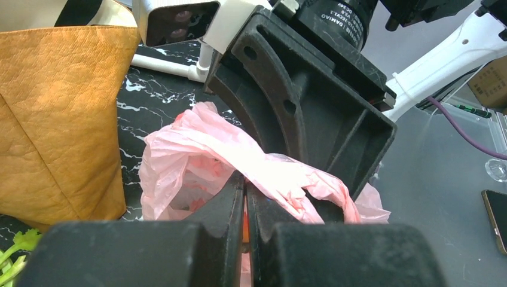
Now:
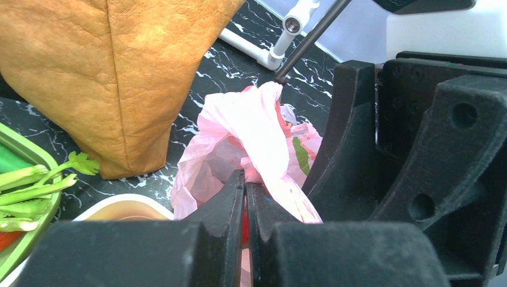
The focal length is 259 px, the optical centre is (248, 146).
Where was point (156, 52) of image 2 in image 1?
[66, 107]
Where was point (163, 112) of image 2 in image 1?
[99, 161]
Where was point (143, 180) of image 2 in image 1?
hidden
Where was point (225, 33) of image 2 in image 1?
[148, 61]
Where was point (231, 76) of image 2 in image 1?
[167, 100]
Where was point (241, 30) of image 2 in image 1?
[165, 53]
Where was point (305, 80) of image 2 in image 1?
hidden
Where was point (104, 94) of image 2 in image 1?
[27, 164]
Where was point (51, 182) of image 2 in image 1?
[1, 273]
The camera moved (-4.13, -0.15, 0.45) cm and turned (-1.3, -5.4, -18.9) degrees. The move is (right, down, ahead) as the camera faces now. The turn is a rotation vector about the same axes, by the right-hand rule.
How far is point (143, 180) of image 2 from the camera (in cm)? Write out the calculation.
Match in image 1: hidden, so can't triangulate
Depth by eye ≈ 42.6 cm
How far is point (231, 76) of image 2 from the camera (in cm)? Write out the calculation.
Match in image 1: (167, 100)
Lens distortion: small
With the camera's turn undone = (167, 100) rotated by (1.3, 5.4, 18.9) degrees = (212, 76)
Shift in x = 212 - 231 = -19 px
Pixels from centre = 212 - 248 = -36 px
Depth = (focal length * move right - pixels from centre * move ahead) / shift = (259 * (-4.13) - (-36) * 0.45) / (-19) = (-1069.67 - (-16.2)) / (-19) = -1053.47 / (-19) = 55.4 cm
